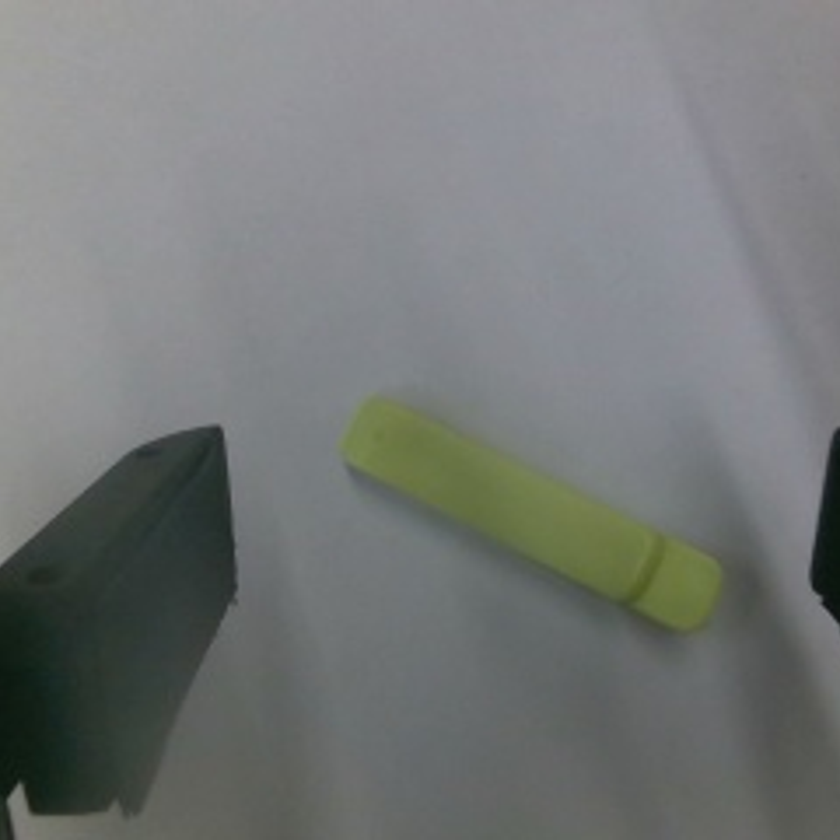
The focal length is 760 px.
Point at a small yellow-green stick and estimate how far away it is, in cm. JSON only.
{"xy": [530, 516], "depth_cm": 12.8}
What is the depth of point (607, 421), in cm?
13.7
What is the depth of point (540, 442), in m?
0.138
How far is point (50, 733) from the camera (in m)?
0.065
